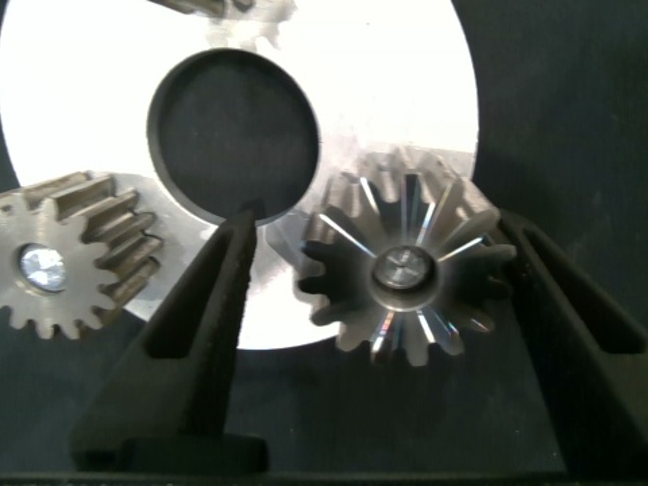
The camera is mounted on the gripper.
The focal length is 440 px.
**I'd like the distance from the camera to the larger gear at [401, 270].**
101 millimeters from the camera.

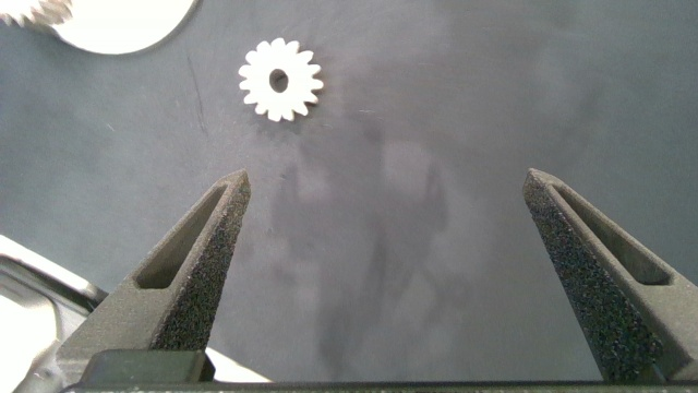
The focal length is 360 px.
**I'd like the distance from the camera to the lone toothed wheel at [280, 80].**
249 millimeters from the camera.

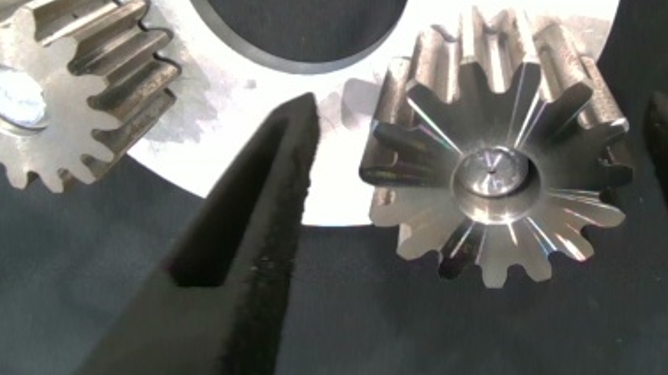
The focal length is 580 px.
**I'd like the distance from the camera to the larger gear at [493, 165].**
102 millimeters from the camera.

